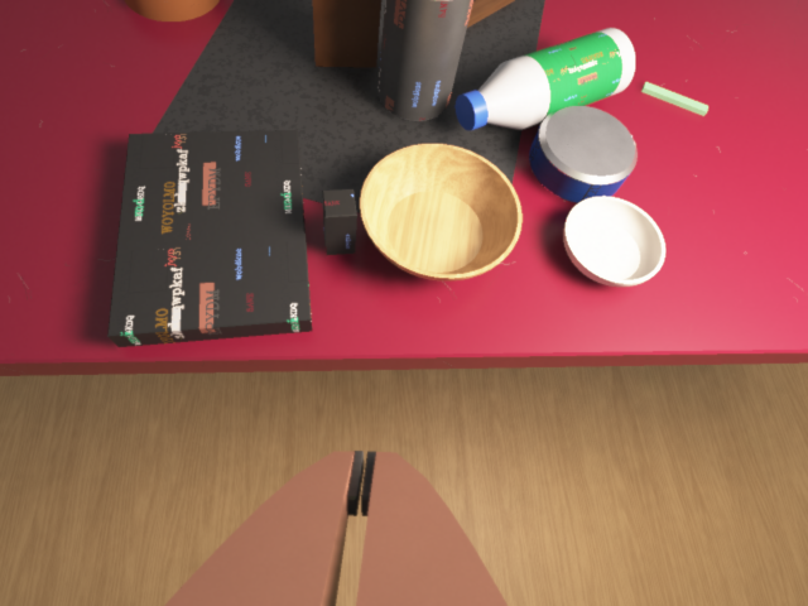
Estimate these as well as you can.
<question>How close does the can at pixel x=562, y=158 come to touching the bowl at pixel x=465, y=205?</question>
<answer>approximately 4.9 centimetres</answer>
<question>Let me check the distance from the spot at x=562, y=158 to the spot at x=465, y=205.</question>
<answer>approximately 8.7 centimetres</answer>
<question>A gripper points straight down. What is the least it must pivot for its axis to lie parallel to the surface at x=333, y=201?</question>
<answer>approximately 90 deg</answer>
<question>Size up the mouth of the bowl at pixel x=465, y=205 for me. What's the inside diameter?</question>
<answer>approximately 11.5 centimetres</answer>
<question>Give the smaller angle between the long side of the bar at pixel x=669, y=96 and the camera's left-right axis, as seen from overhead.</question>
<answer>approximately 24 deg</answer>
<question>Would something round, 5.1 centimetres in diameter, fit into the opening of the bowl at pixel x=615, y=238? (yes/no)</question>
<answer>yes</answer>
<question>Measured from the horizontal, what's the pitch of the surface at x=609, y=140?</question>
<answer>approximately 0 deg</answer>
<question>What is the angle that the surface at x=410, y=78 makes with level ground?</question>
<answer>approximately 90 deg</answer>
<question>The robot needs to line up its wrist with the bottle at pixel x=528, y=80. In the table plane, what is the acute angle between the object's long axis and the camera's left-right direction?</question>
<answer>approximately 30 deg</answer>
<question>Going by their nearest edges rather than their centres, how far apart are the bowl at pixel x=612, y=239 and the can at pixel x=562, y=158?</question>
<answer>approximately 0.7 centimetres</answer>
